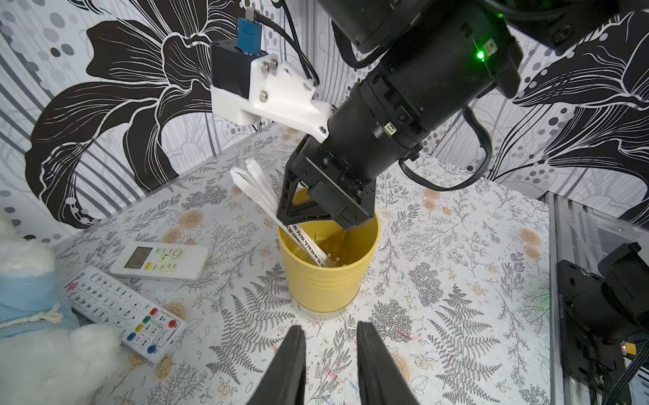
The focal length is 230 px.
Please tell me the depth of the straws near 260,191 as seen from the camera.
21.6 cm
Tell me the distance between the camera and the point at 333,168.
15.3 cm
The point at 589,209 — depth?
53.7 cm
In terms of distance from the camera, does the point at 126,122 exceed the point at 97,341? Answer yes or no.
yes
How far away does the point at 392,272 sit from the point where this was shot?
39.0 cm
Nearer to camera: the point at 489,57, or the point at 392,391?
the point at 392,391
